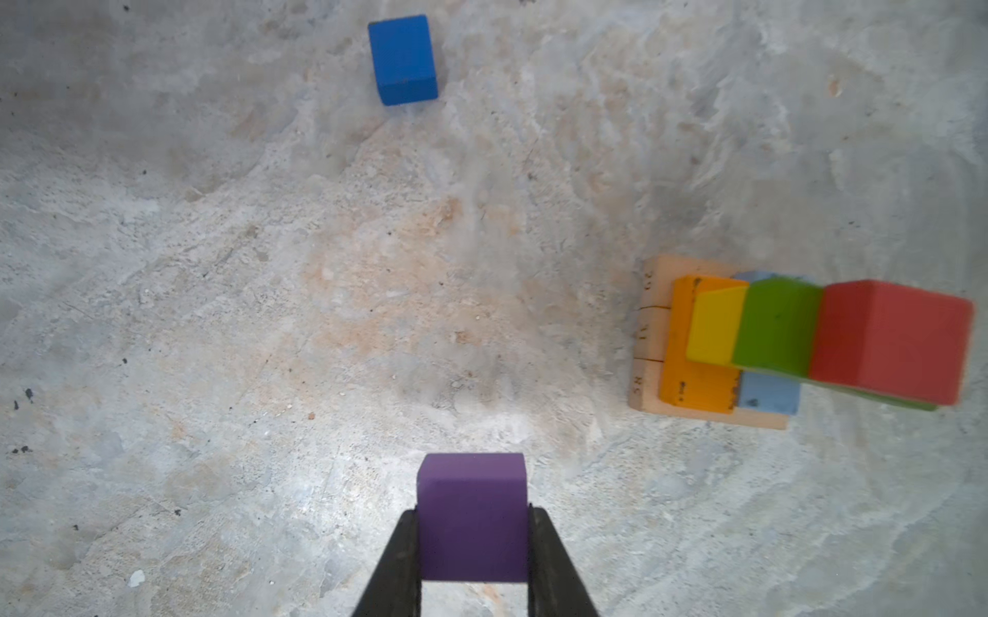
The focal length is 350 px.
Would the purple cube at (471,487) make it through a 4 cm-wide passage? True or false? -> True
Range to the purple cube at (471,487) (cm)? -> 9.3 cm
Determine whether the red cube at (872,320) or the dark blue cube at (399,37) is closer to the camera. -> The red cube
